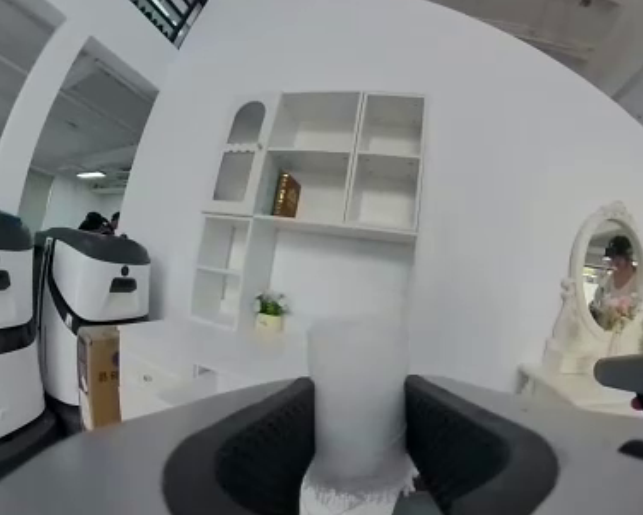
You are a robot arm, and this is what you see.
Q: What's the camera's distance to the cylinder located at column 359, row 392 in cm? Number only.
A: 10.2
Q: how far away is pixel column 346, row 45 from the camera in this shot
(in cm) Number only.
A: 134.3
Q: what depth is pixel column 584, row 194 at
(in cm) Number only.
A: 90.3
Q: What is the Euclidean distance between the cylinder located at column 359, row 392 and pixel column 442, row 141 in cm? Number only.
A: 135.8
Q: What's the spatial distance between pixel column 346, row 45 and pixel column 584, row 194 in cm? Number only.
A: 162.8
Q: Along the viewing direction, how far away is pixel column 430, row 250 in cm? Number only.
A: 112.2
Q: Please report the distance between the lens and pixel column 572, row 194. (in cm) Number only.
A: 92.5
